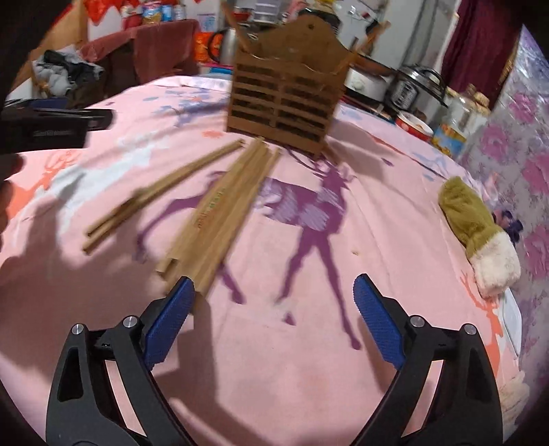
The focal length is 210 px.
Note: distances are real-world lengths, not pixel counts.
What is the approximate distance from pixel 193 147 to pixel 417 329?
0.869 ft

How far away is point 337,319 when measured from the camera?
12.7cm

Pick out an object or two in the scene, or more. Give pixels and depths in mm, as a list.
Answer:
- slatted wooden utensil holder (285, 93): 227 mm
- pink deer-print cloth (309, 377): 98 mm

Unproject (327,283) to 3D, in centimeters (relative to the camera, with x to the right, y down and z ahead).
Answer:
(3.8, 4.7, 14.5)

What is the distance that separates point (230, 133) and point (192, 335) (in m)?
0.255

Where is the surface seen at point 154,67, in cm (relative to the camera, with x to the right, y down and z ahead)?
(-99.4, -126.2, 118.9)

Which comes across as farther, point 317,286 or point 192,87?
point 192,87

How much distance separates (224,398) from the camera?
82mm

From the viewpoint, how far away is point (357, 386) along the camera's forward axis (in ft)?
0.310

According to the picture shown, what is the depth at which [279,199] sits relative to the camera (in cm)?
19.6

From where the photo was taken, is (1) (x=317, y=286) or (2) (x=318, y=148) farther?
(2) (x=318, y=148)

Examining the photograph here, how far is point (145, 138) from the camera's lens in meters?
0.229

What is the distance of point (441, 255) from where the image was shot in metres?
0.190

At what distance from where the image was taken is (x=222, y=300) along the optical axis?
0.403 ft

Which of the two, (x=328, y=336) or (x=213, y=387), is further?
(x=328, y=336)

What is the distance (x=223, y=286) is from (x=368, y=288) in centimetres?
8.8

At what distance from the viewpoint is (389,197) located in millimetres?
241
